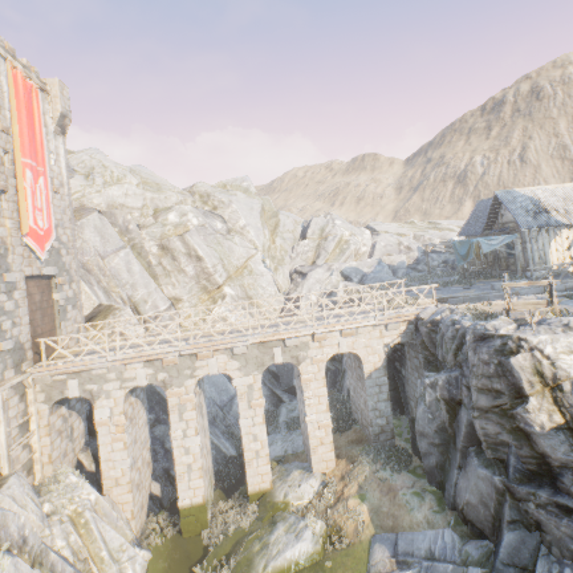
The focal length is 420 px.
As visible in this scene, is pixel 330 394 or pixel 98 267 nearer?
pixel 98 267

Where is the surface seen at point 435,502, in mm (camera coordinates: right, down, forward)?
(5845, 8226, 17104)

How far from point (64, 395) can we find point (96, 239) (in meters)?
13.8

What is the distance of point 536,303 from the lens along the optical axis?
14503mm

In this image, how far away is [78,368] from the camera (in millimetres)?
19248

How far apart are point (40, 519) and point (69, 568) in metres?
2.02

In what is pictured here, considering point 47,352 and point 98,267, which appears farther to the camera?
point 98,267

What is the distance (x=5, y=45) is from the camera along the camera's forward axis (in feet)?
62.9

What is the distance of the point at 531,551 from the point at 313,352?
417 inches

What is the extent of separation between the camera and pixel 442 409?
17117 millimetres

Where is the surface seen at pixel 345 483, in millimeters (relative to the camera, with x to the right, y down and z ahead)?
(2670, 8461, 19512)

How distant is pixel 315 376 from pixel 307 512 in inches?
216

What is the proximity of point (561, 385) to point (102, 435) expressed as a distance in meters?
17.9

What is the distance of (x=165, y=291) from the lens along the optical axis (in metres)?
34.3

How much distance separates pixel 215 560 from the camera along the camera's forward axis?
17.9m

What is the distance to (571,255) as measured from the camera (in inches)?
1120

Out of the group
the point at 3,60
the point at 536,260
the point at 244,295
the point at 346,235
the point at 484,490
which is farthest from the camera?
the point at 346,235

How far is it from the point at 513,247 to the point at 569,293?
31.7 feet

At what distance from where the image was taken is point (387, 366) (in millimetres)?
24542

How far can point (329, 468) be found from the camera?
20.9 metres

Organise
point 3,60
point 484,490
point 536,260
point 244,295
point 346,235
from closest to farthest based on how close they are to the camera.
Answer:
point 484,490
point 3,60
point 536,260
point 244,295
point 346,235

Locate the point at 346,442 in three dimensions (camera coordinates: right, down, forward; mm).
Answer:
(3187, 7830, 22616)

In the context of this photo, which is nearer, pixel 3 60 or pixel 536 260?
pixel 3 60
